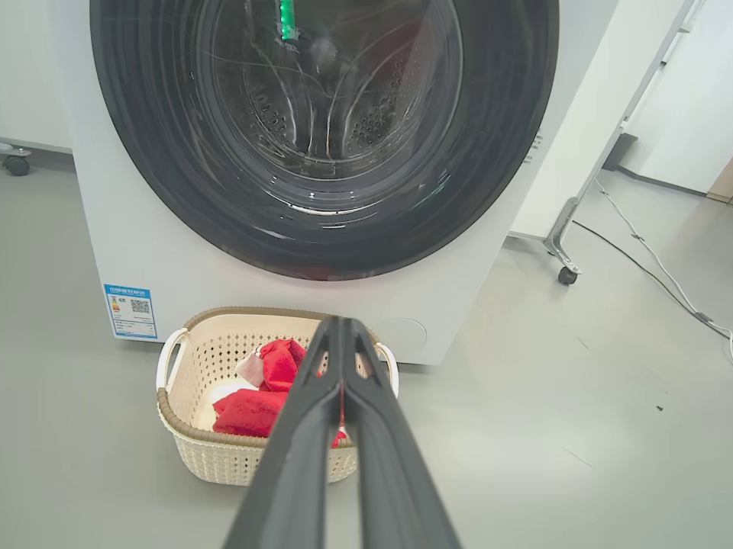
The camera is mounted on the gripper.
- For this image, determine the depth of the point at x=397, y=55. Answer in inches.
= 16.6
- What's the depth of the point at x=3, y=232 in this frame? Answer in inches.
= 29.5
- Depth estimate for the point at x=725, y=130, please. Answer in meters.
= 2.817
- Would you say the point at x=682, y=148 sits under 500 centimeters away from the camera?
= Yes
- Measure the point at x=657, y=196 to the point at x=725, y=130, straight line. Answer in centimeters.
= 90.4
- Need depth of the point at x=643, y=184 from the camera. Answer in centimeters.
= 291.0
